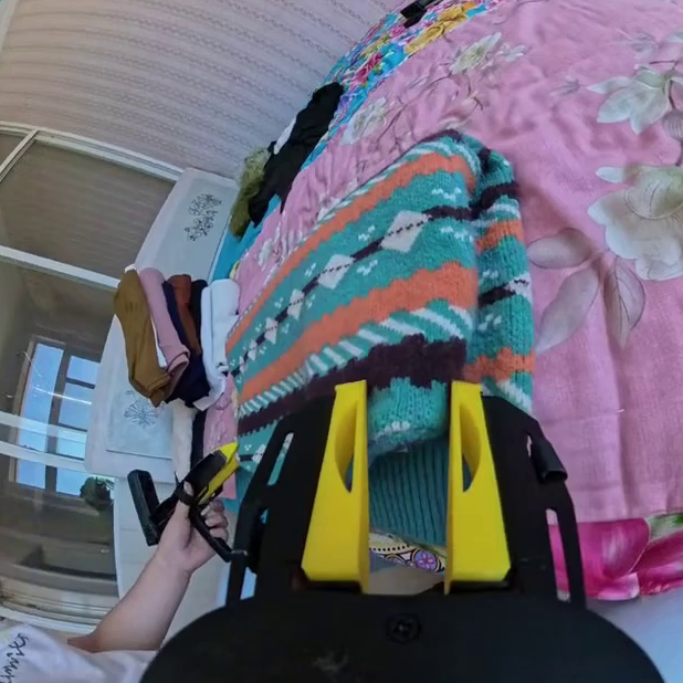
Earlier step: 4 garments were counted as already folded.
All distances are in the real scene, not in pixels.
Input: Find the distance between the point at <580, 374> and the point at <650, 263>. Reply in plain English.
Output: Somewhere around 8.5 cm.
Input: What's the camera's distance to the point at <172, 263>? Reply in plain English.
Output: Somewhere near 174.4 cm.
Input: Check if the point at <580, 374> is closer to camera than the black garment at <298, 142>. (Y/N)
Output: Y
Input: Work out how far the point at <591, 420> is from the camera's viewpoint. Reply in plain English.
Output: It's about 13.6 cm away.
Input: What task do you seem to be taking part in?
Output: It looks like clothes are being folded and sorted into piles on a bed.
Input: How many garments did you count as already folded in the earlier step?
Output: I counted 4 garments as already folded.
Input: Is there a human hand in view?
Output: Yes, a hand is visible at the lower left, holding a gripper.
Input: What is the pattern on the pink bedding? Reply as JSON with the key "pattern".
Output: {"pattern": "floral"}
